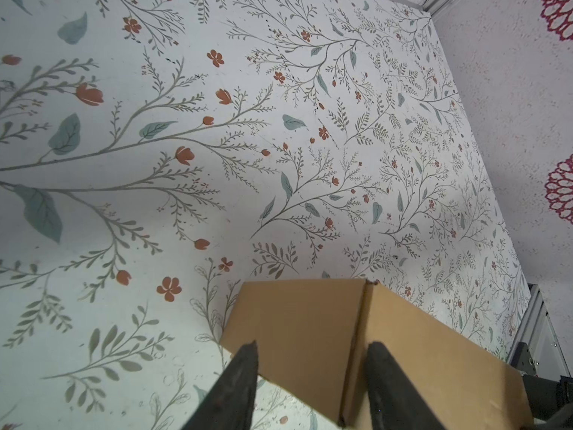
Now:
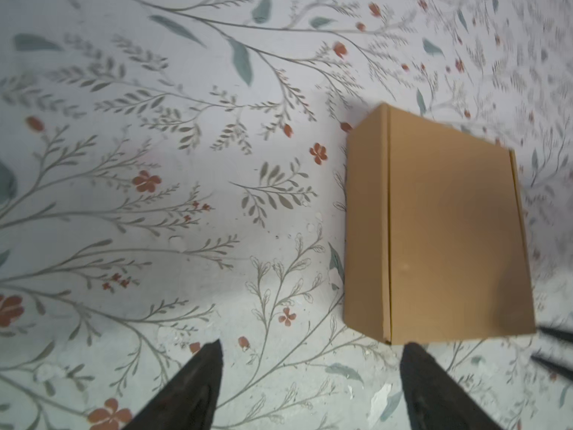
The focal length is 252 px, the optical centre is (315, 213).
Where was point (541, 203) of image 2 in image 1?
[409, 241]
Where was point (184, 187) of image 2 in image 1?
out of view
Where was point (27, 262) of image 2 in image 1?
out of view
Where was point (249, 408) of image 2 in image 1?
out of view
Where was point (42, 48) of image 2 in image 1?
out of view
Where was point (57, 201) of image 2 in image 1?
out of view
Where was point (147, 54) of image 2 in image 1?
out of view
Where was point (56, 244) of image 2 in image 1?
out of view
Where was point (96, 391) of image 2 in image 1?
out of view
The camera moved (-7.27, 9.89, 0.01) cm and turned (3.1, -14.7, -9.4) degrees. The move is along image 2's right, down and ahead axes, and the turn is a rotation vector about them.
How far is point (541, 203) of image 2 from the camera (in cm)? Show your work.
In image 1: (409, 241)
Lens distortion: small
With the camera's turn undone = (409, 241) rotated by (-3.1, 14.7, 9.4) degrees = (485, 283)
Disparity in y = 283 - 203 = 80 px
Pixels from centre = 283 - 213 = 70 px
Depth = (focal length * move down - pixels from centre * move ahead) / disparity = (252 * 9.89 - 70 * 0.01) / 80 = (2492.28 - 0.7) / 80 = 2491.58 / 80 = 31.1 cm
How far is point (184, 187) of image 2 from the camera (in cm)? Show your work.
In image 1: out of view, so can't triangulate
Depth by eye ~ 17.0 cm
